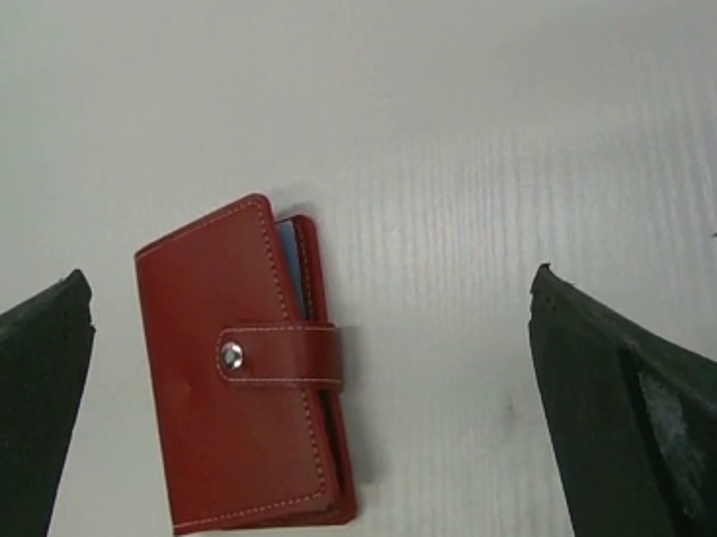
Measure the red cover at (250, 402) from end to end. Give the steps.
Real span: about 10.5 cm
Opposite edges: (223, 209), (268, 526)
Span in the image = sqrt((268 - 223)^2 + (526 - 209)^2) = 320 px
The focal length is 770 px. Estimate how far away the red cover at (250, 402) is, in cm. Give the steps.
Depth = focal length * real span / span in the image = 770 * 10.5 / 320 = 25.3 cm
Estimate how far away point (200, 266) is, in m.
0.273
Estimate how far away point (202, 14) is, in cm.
31.3
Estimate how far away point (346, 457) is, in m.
0.245
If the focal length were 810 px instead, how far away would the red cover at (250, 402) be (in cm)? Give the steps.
Depth = focal length * real span / span in the image = 810 * 10.5 / 320 = 26.6 cm
